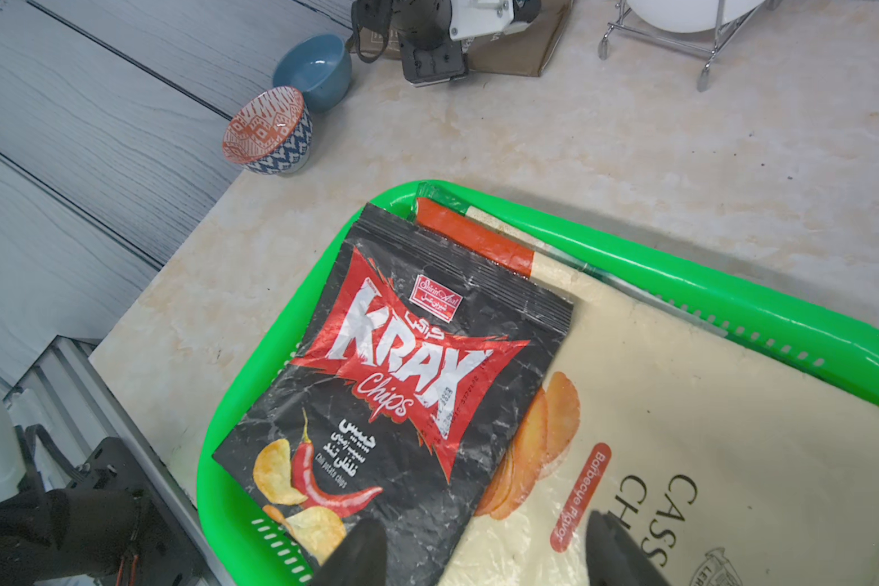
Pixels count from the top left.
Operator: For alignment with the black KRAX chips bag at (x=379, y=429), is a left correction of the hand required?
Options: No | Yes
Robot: Yes
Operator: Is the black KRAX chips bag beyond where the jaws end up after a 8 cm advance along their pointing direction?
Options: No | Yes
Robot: Yes
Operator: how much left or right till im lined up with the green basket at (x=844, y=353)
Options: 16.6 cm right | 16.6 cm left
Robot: 16.6 cm right
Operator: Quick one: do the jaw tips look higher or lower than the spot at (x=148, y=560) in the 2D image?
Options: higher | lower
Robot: higher
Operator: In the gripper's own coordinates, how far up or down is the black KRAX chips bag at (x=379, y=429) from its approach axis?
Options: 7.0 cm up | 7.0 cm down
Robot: 7.0 cm down
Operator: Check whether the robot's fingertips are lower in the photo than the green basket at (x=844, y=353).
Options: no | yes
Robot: yes
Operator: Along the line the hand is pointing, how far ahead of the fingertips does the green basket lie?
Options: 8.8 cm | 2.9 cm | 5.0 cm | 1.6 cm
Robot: 8.8 cm
